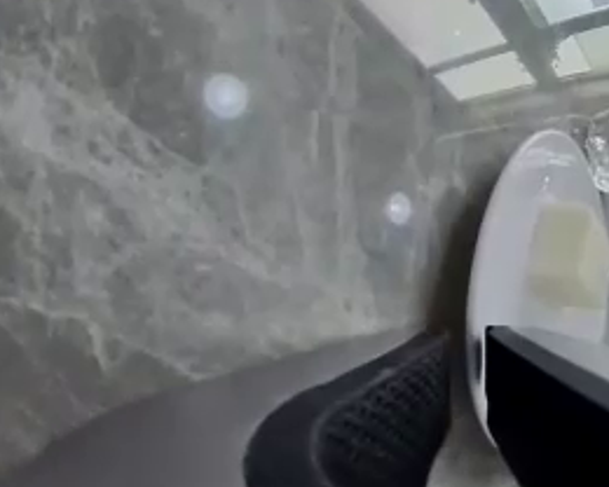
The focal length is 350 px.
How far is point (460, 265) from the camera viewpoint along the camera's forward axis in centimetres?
13.0

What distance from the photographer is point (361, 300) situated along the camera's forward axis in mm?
103

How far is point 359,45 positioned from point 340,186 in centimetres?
4.2

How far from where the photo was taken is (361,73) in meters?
0.10

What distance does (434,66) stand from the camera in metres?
0.11

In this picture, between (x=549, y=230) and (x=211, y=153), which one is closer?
(x=211, y=153)

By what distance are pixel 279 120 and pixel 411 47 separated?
0.180ft

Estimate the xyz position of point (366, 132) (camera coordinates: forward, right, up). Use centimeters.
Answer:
(9.8, 1.6, 3.1)

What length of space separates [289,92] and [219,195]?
0.097ft

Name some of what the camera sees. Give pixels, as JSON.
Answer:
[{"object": "plate", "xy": [511, 263]}]

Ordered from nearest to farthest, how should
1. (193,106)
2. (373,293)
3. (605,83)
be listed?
1. (193,106)
2. (373,293)
3. (605,83)

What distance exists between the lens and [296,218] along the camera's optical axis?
91mm

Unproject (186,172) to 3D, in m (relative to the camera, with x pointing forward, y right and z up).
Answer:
(0.078, -0.025, 0.014)

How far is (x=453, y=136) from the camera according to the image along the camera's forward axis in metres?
0.12

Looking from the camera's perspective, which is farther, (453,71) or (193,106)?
(453,71)

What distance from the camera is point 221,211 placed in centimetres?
8.2

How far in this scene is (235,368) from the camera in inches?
3.62
